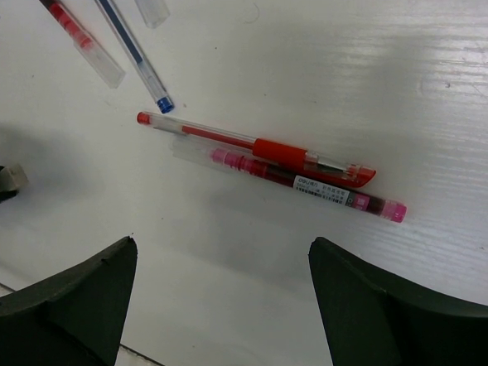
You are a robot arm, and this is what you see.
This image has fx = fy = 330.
Query: left or right of the jaws: the blue pen at pixel x=105, y=8
Result: The blue pen at pixel x=105, y=8? left.
Query: left or right of the jaws: the red pen at pixel x=301, y=160
Result: The red pen at pixel x=301, y=160? right.
Query: What forward advance puts the fingertips level with the blue pen at pixel x=105, y=8 in mm?
Result: About 139 mm, forward only.
